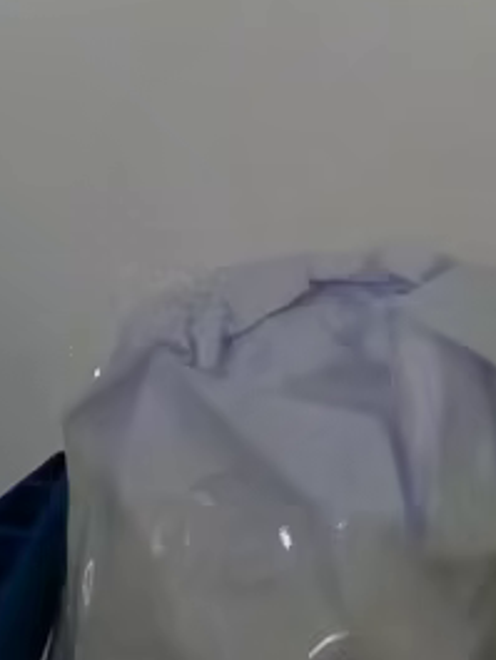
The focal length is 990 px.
(1) How far apart are the trash @ (340,608) and the point at (464,397) in real space, point to point? Round it. Write numbers in words.
Solution: two centimetres
(2) For this image, determine the depth of the point at (444,180). Round it. Write numbers in words.
Solution: sixteen centimetres
(3) what is distance between the point at (357,23) and the point at (479,31)
Round it. Write numbers in words.
Solution: two centimetres
(4) From the camera's viewpoint, is the point at (347,579) closer in than the point at (302,237)?
Solution: yes
(5) How far does the camera sit from the trash @ (340,608)? Round it. Write numbers in words.
Solution: nine centimetres
(6) how much farther is the point at (357,23) compared to the point at (464,397)
Round it. Write numbers in words.
Solution: seven centimetres
(7) need distance the point at (302,237) to the point at (218,638)
Round it. Write numbers in words.
Solution: eight centimetres
(8) I'd like the distance from the camera to the point at (218,638). Round it. Write numbers in words.
Solution: nine centimetres
